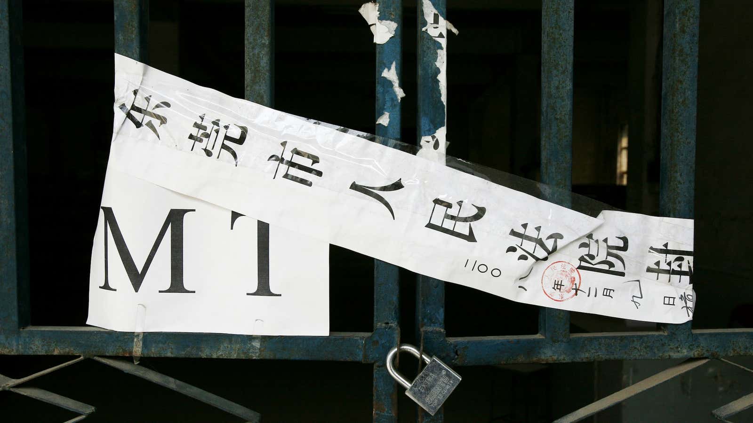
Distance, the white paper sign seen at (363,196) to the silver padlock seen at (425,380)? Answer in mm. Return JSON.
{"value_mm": 193}
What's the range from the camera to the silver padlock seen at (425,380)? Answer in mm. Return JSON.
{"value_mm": 685}
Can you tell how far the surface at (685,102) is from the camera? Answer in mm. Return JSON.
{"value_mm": 725}
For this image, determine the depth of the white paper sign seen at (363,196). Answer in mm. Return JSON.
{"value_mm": 710}
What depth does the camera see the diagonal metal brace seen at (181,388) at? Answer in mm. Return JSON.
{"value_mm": 710}
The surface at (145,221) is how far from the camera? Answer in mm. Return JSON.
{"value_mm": 717}
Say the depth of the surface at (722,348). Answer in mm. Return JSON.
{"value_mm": 743}
